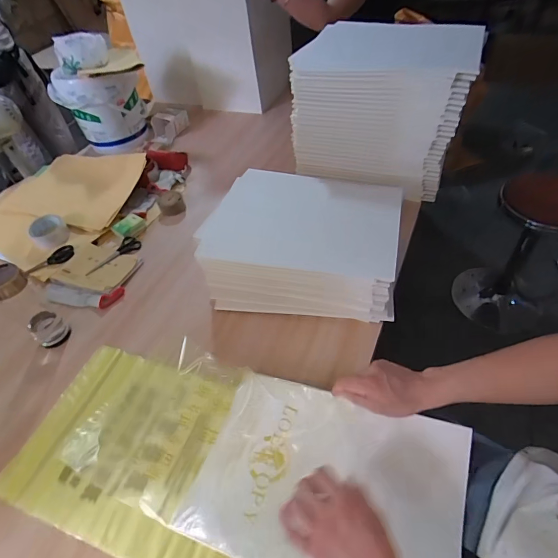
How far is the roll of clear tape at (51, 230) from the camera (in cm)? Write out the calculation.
Opposite edges: (28, 232), (69, 232)
True size across the line of sight ~ 11.1 cm
Size in pixels = 69 - 28 = 41 px
Focal length ~ 370 px
Distance from the camera = focal length * true size / size in pixels = 370 * 11.1 / 41 = 100.2 cm
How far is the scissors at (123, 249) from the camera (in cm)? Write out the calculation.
Opposite edges: (86, 273), (141, 246)
True size across the line of sight ~ 15.8 cm
Size in pixels = sqrt((141 - 86)**2 + (273 - 246)**2) = 61 px
Distance from the camera = focal length * true size / size in pixels = 370 * 15.8 / 61 = 95.8 cm
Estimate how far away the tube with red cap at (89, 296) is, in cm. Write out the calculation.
Opposite edges: (44, 290), (123, 296)
True size across the line of sight ~ 18.6 cm
Size in pixels = sqrt((123 - 44)**2 + (296 - 290)**2) = 79 px
Distance from the camera = focal length * true size / size in pixels = 370 * 18.6 / 79 = 87.1 cm
